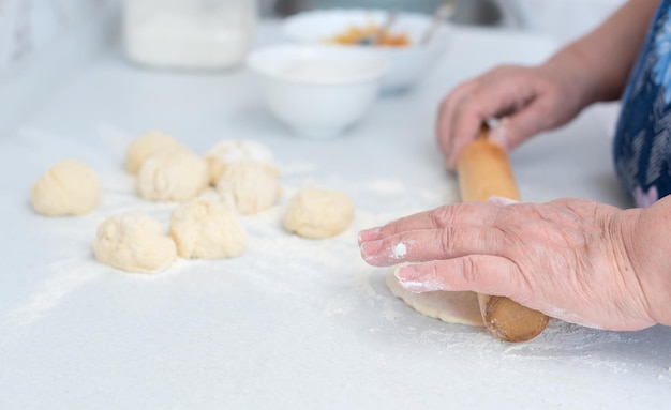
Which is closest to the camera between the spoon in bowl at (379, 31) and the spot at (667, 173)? the spot at (667, 173)
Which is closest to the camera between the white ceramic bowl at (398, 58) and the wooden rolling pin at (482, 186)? the wooden rolling pin
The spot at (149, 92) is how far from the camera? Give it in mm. 1177 mm
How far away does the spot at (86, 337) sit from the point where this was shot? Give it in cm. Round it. 78 cm
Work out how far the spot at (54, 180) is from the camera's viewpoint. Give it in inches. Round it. 36 in
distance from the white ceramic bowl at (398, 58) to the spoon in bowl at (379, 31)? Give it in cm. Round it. 9 cm
